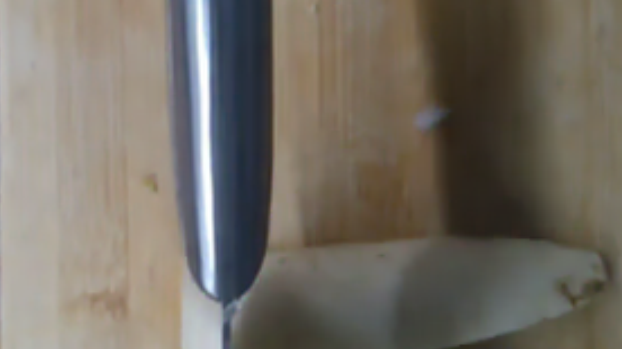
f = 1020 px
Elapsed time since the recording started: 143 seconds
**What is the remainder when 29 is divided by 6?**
The remainder is 5

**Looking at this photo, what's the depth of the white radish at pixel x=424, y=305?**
Roughly 296 mm.

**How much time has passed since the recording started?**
143 seconds have passed since the recording started.

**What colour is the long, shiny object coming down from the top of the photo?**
It is a silvery dark grey.

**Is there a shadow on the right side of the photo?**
Yes, a dark shadow falls across the surface on the right.

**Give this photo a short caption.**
Pale vegetable on a wooden board

